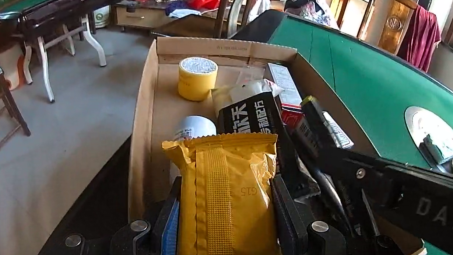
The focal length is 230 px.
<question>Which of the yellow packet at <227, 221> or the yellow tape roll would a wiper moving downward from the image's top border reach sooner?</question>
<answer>the yellow tape roll</answer>
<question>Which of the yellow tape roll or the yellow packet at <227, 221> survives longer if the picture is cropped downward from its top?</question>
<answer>the yellow packet</answer>
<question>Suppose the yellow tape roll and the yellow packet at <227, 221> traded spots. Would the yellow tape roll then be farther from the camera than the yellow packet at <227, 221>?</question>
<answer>no</answer>
